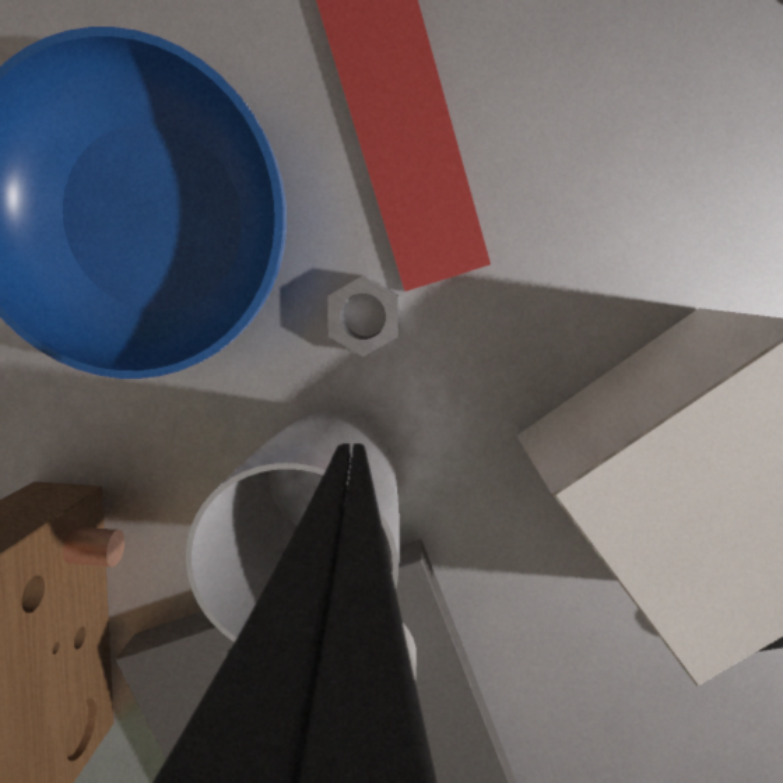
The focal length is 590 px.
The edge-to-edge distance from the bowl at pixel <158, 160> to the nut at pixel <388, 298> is 0.8 in.
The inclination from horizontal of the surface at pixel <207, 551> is 89 deg.
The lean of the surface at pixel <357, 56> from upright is 90 deg.
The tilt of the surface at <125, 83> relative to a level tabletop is 42 deg.
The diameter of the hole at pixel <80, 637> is 0.3 in.
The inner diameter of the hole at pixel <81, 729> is 0.9 in.
